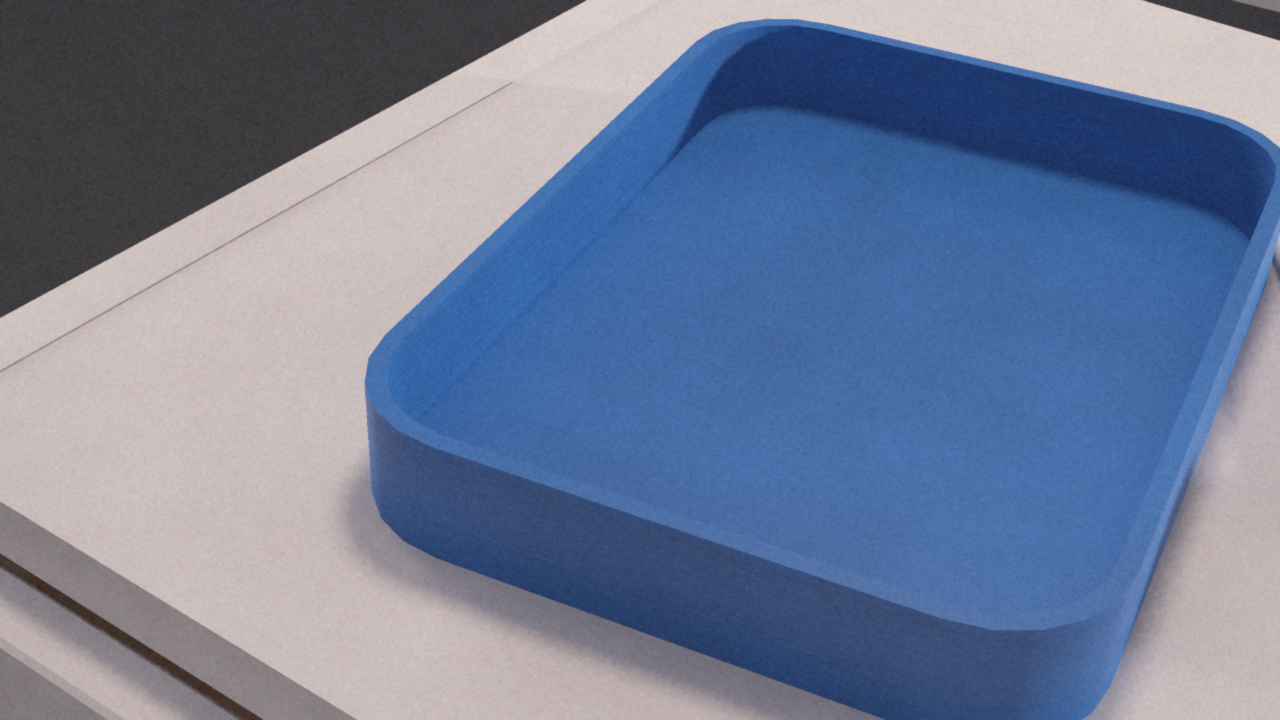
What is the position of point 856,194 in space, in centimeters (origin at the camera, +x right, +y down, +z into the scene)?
(4.2, -3.2, 36.8)

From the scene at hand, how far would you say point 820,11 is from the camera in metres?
0.443

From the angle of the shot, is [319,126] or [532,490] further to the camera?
[319,126]

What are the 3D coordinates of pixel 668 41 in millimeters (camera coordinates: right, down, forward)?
(6, -73, 428)

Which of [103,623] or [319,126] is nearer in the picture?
[103,623]

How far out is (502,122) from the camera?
15.52 inches

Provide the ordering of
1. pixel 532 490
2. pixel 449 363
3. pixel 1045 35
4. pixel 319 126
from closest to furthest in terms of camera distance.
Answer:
pixel 532 490, pixel 449 363, pixel 1045 35, pixel 319 126

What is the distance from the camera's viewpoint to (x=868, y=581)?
25.0 cm

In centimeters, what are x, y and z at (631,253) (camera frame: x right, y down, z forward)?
(-0.2, -2.0, 34.8)

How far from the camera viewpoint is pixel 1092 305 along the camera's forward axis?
33.9 cm

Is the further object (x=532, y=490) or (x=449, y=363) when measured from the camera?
(x=449, y=363)

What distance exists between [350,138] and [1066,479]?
0.167 metres

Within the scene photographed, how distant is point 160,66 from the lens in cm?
293.8

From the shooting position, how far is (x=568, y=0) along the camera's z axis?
10.432 feet

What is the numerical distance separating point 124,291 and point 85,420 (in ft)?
0.123

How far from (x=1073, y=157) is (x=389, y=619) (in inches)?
7.06

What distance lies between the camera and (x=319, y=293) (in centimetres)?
34.0

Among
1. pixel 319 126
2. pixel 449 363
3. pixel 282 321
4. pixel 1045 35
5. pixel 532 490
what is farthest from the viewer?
pixel 319 126

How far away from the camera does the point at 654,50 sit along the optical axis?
424 millimetres

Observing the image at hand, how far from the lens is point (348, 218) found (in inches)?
14.22

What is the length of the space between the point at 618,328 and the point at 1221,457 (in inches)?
4.08

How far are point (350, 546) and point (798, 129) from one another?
5.93 inches

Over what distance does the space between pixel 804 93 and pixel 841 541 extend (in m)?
0.139
